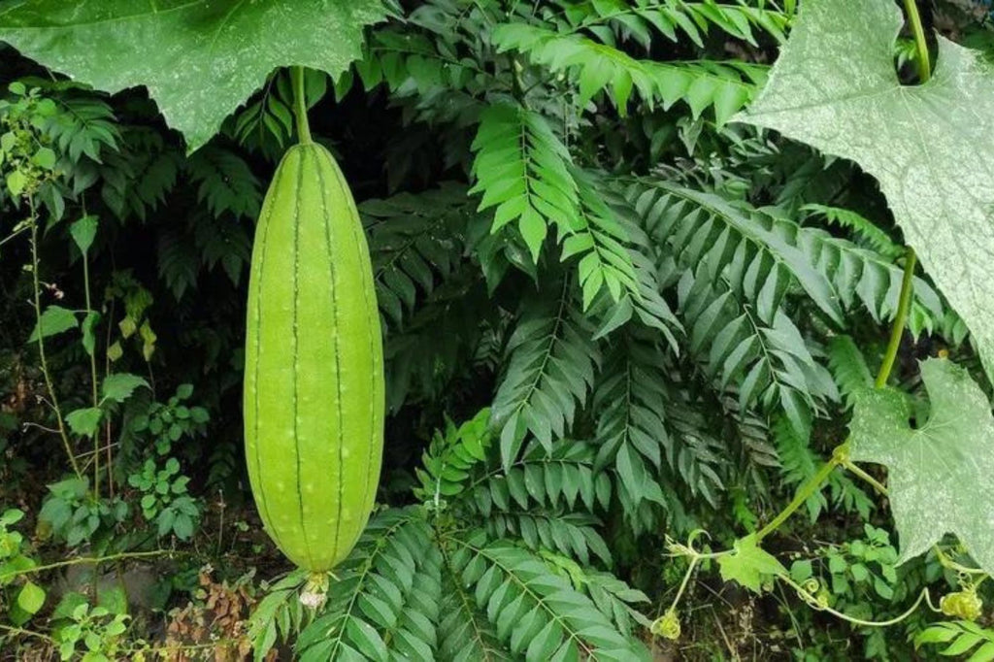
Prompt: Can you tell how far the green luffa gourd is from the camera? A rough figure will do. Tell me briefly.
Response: Around 0.8m.

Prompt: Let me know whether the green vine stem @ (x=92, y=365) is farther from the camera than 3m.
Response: No

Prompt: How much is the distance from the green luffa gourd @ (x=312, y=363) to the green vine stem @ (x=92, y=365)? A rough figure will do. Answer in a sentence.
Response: That's roughly 0.8m.

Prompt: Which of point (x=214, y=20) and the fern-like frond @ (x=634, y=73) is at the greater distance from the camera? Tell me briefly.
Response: Probably the fern-like frond @ (x=634, y=73).

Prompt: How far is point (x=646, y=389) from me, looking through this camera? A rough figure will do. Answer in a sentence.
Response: I'd say 1.3m.

